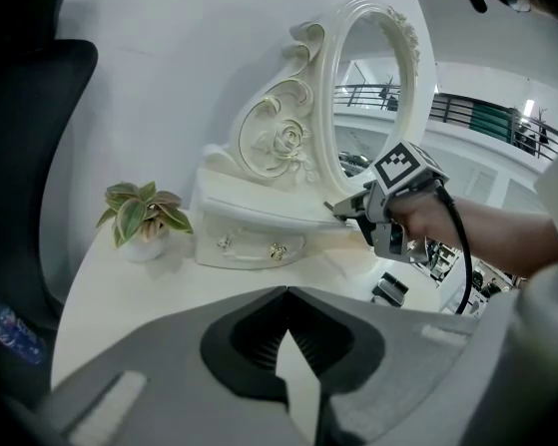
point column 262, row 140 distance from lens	8.9 inches
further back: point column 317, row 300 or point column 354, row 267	Point column 354, row 267
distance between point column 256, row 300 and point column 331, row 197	15.1 inches
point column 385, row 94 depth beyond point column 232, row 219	86.7 inches
